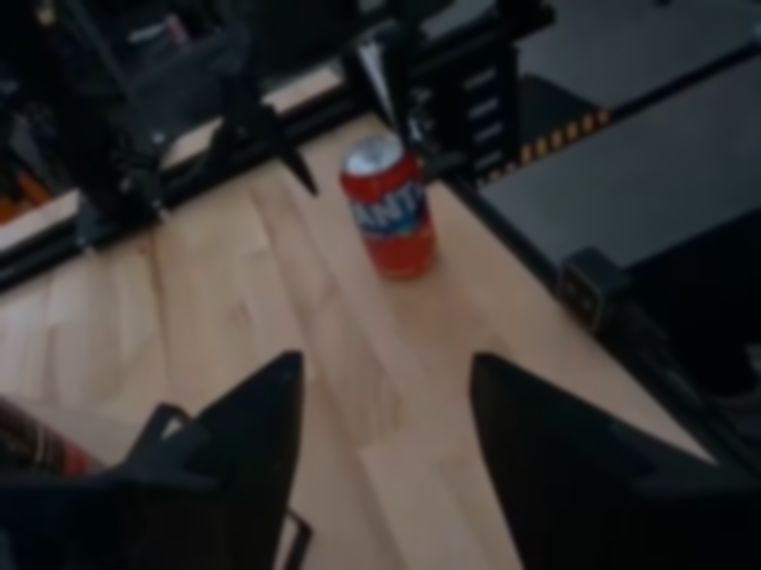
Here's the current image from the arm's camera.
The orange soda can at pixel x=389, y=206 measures 63mm across.
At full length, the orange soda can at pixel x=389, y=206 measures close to 124mm.
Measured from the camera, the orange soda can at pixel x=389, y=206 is 404mm away.
